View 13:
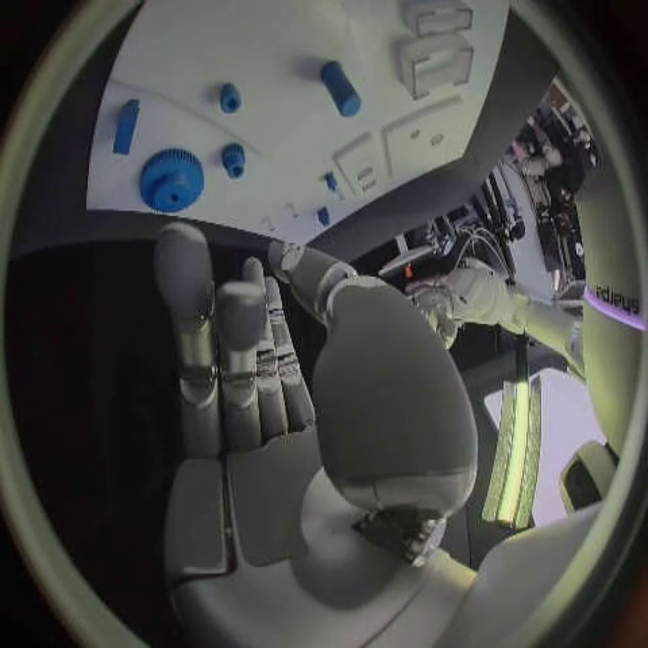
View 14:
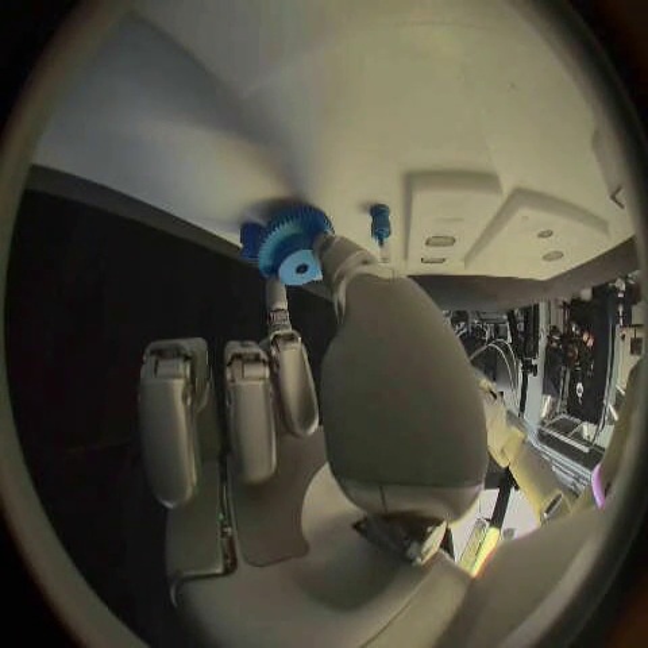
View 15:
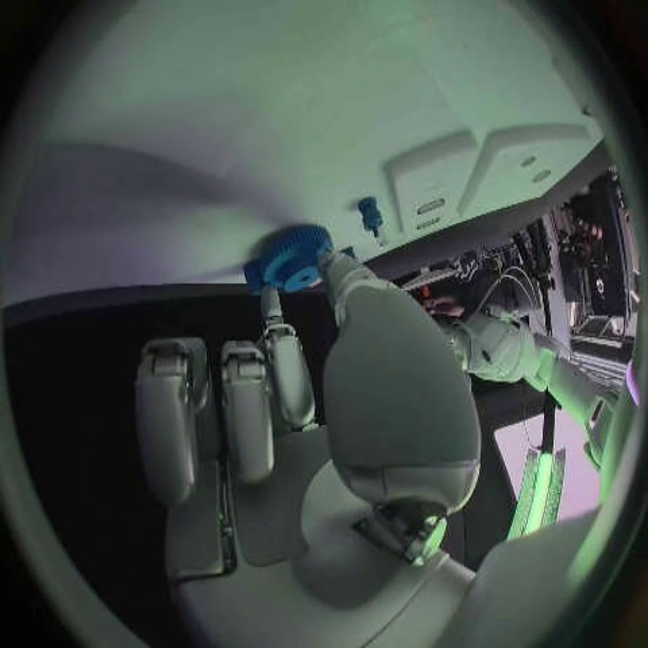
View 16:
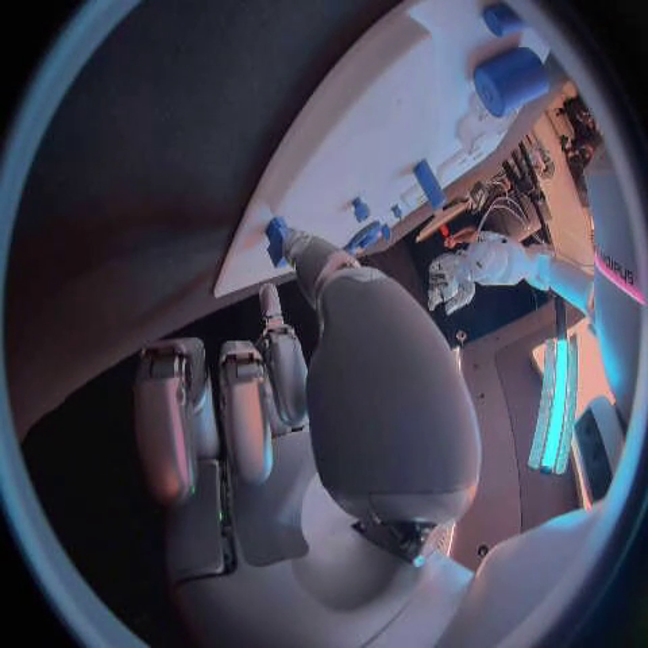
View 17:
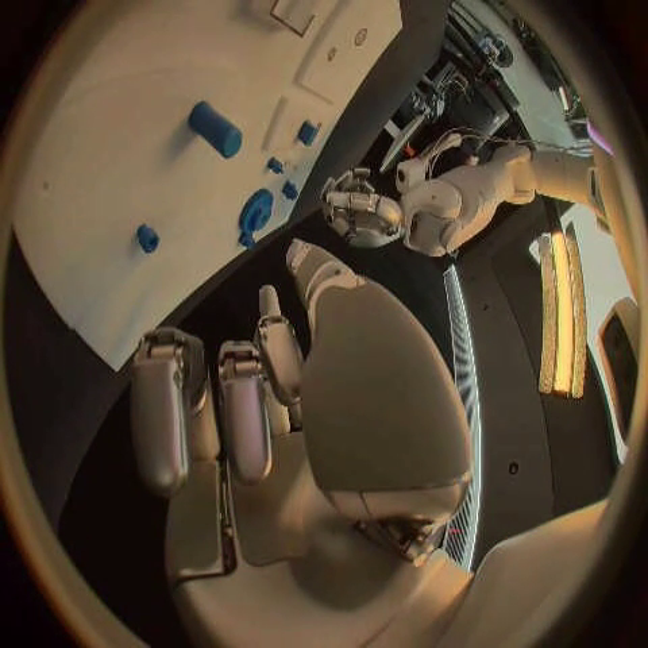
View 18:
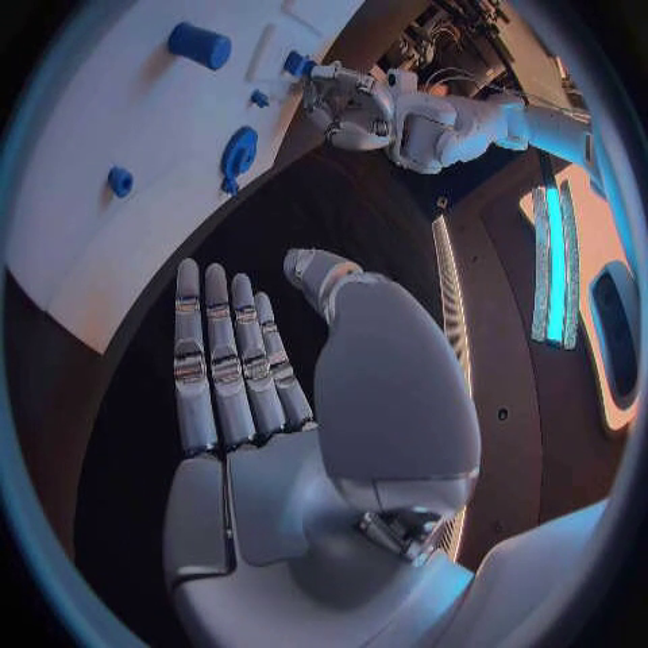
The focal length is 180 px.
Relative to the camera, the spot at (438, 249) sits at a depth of 77.2 inches.
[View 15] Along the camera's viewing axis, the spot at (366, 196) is 4.3 inches out.
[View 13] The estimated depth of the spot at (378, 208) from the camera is 14.6 inches.
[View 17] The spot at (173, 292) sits 7.1 inches from the camera.
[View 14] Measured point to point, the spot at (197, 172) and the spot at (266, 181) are 1.6 inches apart.
